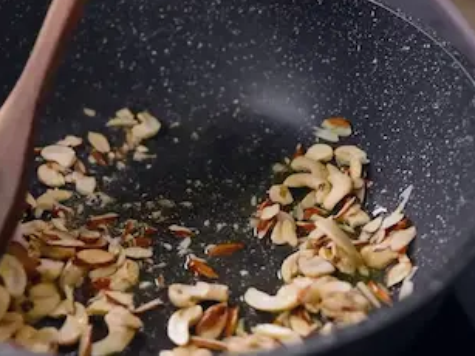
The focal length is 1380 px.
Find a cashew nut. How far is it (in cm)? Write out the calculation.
Position in the image: (197, 293)
Edge pixels: (169, 296), (228, 291)
Size in the image = sqrt((228 - 169)**2 + (296 - 291)**2) = 59 px
True size ~ 2.5 cm
Distance from the camera = focal length * true size / size in the image = 1380 * 2.5 / 59 = 58.5 cm
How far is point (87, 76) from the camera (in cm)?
69.1
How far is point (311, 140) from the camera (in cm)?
66.7
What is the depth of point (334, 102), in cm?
66.4
